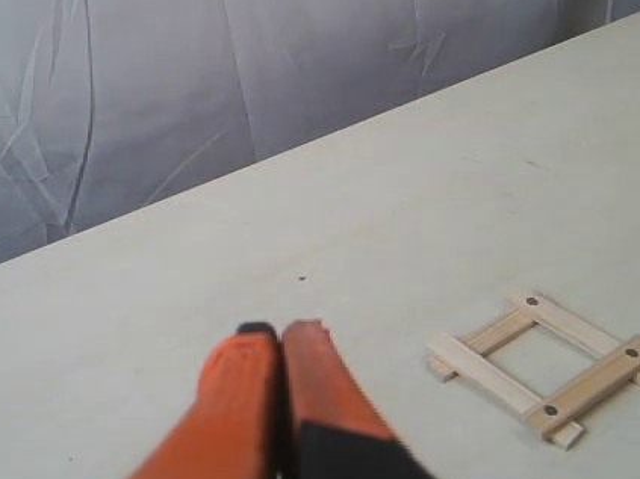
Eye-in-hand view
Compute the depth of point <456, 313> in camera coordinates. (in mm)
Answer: 573 millimetres
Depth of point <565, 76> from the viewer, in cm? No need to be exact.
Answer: 85 centimetres
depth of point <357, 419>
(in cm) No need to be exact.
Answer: 9 centimetres
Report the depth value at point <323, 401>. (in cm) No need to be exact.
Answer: 9 centimetres
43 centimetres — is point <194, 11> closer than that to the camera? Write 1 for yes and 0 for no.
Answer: 0
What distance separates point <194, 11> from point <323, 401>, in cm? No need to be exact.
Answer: 75 centimetres
